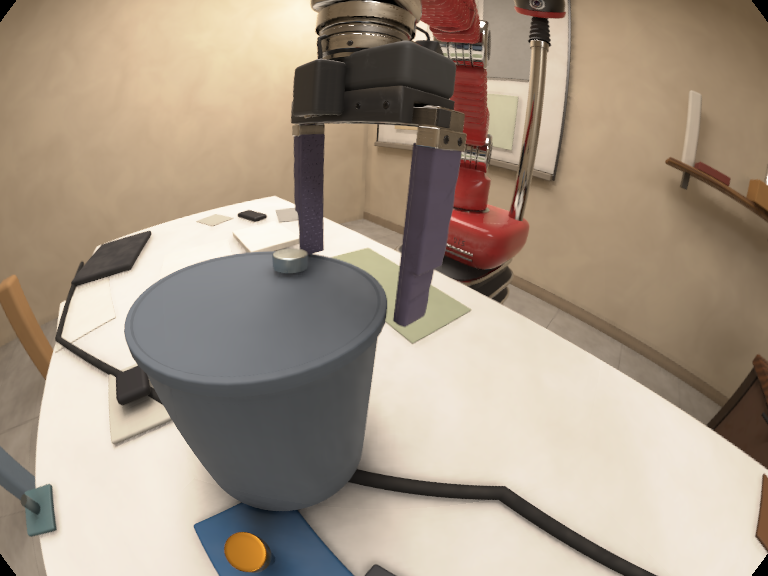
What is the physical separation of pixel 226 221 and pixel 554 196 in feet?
6.56

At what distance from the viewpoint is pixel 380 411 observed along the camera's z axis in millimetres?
326

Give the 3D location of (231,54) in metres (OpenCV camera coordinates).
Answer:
(-1.252, -1.918, 1.500)

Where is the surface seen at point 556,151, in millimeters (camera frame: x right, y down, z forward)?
(1190, -942, 1529)

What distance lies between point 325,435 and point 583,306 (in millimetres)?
2207

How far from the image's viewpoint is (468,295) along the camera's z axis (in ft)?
1.88

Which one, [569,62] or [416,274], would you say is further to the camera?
[569,62]

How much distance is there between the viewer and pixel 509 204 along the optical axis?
1.98 m

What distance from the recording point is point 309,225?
0.26m

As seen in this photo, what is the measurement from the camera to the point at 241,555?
11.7cm

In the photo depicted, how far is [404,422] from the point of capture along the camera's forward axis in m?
0.31

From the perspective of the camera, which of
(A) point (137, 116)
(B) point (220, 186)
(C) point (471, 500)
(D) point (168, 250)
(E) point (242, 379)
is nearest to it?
(E) point (242, 379)

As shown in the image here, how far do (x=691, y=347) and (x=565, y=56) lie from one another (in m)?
2.19

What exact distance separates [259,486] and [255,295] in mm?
147

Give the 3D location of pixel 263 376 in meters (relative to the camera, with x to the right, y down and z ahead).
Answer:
(-0.055, 0.041, 0.117)

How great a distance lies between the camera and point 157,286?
0.612 ft

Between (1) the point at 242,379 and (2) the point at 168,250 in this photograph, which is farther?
(2) the point at 168,250

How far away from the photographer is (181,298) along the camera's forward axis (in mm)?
175

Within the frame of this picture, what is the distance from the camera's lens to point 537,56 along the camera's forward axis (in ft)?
1.72

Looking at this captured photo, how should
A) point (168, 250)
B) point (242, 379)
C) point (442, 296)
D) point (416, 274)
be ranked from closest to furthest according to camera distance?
point (242, 379)
point (416, 274)
point (442, 296)
point (168, 250)

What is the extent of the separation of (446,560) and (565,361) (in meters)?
0.37

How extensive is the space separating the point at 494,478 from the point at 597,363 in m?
0.32

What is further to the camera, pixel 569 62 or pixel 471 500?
pixel 569 62
